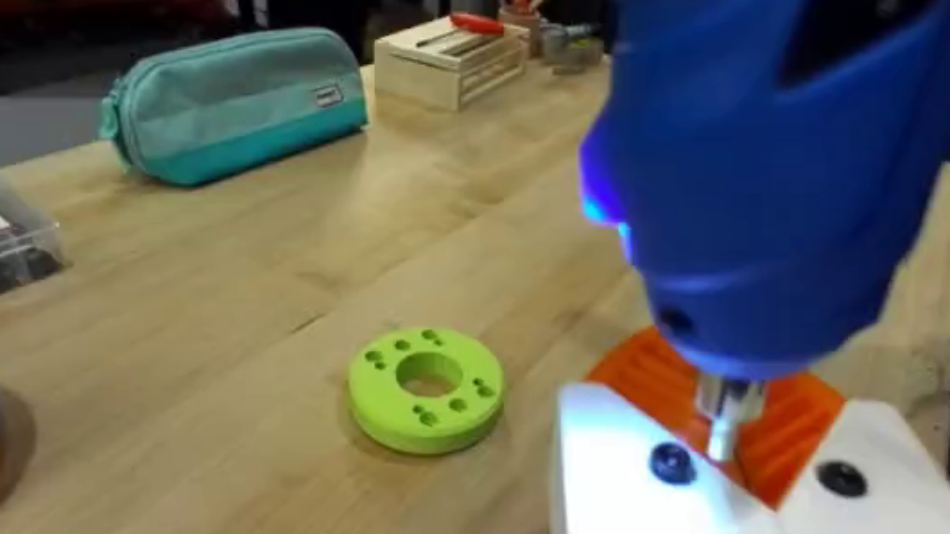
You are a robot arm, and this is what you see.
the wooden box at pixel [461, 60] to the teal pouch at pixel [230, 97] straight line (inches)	10.1
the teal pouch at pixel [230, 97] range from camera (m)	0.532
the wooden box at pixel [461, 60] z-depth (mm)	698
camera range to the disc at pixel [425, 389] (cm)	37.9
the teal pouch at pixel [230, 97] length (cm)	22.2
